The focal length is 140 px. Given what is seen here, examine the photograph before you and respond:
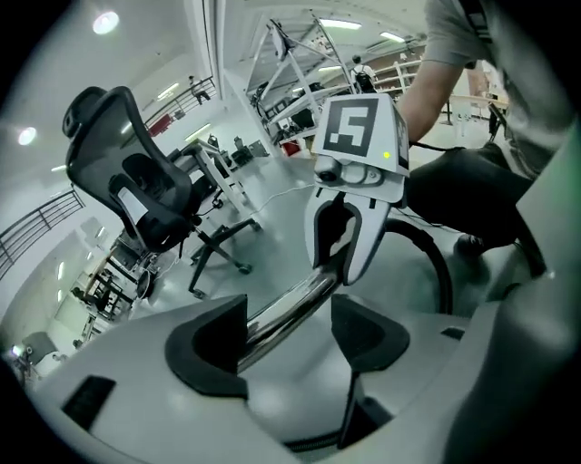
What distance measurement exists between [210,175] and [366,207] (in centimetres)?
84.4

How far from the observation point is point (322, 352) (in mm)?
345

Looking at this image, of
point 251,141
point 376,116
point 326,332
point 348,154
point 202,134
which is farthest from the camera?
point 251,141

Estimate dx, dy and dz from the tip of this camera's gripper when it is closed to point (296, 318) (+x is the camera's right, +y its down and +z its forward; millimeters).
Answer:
(-4, 31, 6)

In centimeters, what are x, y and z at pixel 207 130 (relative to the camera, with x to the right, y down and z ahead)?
(-350.0, -409.0, 444.9)

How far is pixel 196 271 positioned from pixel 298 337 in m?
0.741

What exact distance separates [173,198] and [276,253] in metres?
0.570

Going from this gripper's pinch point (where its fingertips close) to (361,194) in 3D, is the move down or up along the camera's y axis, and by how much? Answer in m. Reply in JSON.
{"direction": "up", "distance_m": 0.090}

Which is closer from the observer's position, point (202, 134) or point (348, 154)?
point (348, 154)

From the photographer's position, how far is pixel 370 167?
11.6 cm

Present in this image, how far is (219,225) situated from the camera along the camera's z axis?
154.5 centimetres

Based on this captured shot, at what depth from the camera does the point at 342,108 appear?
0.335 ft

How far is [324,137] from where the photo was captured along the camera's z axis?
0.130 metres

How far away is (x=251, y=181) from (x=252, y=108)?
163.4cm

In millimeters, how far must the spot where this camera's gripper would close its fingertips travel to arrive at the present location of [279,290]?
527

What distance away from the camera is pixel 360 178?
125 millimetres

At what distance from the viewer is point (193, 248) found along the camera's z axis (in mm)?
1390

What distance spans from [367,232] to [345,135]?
0.097 m

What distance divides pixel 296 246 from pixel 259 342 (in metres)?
0.646

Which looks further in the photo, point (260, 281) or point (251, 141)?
point (251, 141)

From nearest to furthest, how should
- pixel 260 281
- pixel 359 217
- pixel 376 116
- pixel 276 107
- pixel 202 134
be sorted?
pixel 376 116
pixel 359 217
pixel 260 281
pixel 276 107
pixel 202 134

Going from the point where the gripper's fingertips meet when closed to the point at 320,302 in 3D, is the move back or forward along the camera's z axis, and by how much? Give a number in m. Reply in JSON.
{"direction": "forward", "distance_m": 0.025}

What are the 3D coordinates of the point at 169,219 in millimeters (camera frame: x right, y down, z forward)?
(-509, -39, 460)

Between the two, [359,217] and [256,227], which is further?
[256,227]

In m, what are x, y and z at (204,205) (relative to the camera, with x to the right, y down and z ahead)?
(-2.069, -0.569, 2.926)

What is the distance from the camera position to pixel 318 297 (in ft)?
0.441

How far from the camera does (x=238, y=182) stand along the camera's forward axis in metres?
1.983
